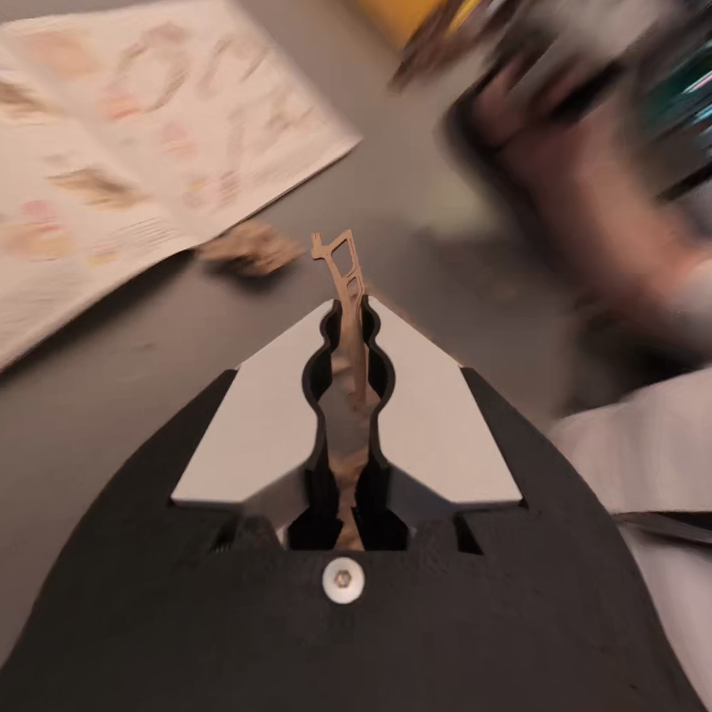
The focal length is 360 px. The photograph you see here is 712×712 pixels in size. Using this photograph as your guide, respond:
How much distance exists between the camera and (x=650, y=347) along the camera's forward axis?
41.9 cm

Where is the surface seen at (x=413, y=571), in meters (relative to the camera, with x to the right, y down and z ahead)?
(0.008, 0.031, 0.053)

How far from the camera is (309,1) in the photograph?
0.983 ft

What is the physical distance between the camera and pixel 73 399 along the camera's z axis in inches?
5.74

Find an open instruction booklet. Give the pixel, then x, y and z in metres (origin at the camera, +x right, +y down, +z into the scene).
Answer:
(114, 116), at (-0.130, -0.130, 0.183)

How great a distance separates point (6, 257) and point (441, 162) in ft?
1.11

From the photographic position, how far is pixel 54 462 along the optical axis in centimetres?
13.8

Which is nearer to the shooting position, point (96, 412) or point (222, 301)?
point (96, 412)

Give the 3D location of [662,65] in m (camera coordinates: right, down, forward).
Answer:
(0.185, -0.176, 0.204)

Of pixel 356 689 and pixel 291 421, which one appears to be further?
pixel 291 421

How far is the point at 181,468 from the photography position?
2.82 inches

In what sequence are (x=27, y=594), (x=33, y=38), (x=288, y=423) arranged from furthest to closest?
(x=33, y=38), (x=27, y=594), (x=288, y=423)

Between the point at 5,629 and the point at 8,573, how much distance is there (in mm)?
16

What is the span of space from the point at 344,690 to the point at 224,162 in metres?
0.24

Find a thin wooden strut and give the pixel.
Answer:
(340, 262)

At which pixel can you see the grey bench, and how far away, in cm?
(68, 437), 14.2 cm

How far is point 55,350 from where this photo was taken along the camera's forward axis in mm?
147

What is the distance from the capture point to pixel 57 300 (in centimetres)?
13.9

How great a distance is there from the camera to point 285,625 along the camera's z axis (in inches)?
1.90

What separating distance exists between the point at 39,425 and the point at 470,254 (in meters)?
0.32
